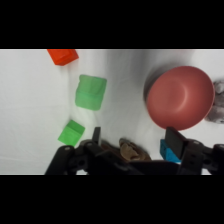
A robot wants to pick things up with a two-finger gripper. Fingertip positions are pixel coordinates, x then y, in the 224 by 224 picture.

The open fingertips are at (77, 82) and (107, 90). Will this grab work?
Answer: Yes

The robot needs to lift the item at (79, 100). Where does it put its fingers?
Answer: [[76, 87], [105, 94]]

